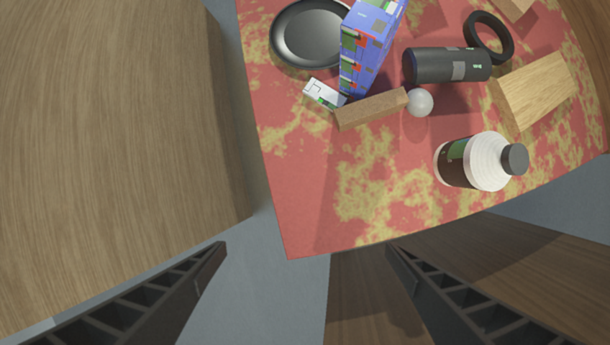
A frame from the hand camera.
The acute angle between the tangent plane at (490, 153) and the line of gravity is 34 degrees.
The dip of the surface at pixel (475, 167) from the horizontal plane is 57 degrees.
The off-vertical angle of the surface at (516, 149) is 89 degrees.
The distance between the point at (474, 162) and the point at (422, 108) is 0.104 meters.
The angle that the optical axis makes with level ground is 83 degrees.
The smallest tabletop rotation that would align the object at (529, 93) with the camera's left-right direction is 25 degrees.
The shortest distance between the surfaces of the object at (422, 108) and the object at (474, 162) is 0.047 meters.
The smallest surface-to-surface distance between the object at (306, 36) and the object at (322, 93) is 0.012 meters.
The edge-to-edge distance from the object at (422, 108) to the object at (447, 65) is 0.005 meters.
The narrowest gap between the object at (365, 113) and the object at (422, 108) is 0.005 meters.
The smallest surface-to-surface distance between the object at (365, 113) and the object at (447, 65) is 0.025 meters.
